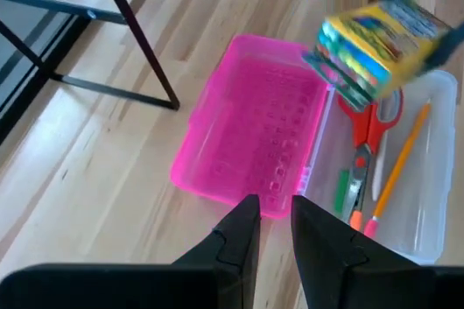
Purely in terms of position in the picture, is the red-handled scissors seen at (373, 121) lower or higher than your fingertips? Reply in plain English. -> In the picture, the red-handled scissors seen at (373, 121) appears higher than the fingertips.
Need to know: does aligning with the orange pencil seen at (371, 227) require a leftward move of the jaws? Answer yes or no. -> no
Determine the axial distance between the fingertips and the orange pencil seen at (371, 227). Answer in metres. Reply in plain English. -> The fingertips would draw even with the orange pencil seen at (371, 227) after a forward move of 0.150 m.
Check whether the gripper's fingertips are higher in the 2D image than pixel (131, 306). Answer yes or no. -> Yes.
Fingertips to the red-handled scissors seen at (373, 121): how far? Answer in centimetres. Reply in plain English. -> The red-handled scissors seen at (373, 121) sits 25.1 cm from the gripper's fingertips.
